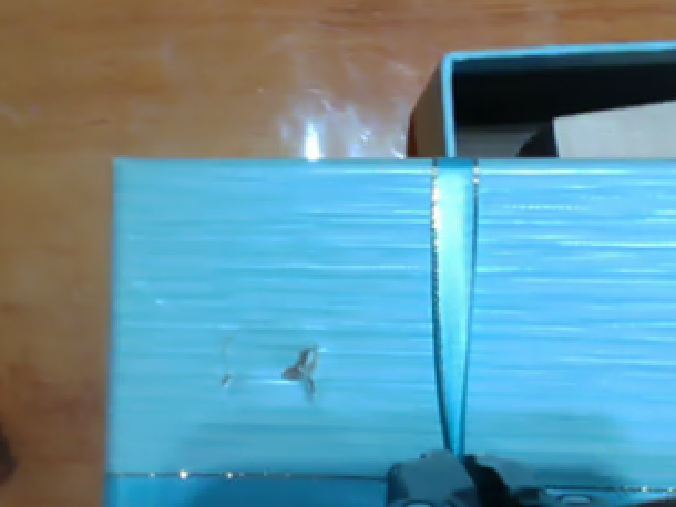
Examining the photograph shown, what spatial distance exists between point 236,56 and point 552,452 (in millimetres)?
221

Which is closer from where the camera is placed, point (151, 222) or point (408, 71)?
point (151, 222)

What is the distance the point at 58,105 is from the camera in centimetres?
35.5

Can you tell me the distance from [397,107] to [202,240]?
0.19 m

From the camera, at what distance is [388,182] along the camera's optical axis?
0.594 ft

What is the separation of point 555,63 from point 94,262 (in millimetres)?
170

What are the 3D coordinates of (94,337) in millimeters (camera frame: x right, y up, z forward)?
(-86, -30, 350)

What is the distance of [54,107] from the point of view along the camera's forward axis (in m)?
0.35

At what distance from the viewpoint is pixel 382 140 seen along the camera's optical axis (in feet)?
1.18

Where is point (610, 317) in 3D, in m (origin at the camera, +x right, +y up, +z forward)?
(0.048, -0.011, 0.181)

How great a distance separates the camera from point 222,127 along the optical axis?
0.36m

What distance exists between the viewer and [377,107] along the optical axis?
1.181 feet

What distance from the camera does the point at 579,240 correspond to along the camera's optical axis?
0.18 meters

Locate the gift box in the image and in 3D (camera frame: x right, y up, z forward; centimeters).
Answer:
(672, 60), at (9.8, 5.6, 30.1)

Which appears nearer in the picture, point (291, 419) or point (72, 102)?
point (291, 419)

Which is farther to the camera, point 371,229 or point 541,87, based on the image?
point 541,87

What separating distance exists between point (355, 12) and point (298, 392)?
214 mm

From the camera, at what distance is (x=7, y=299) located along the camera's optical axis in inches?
13.77
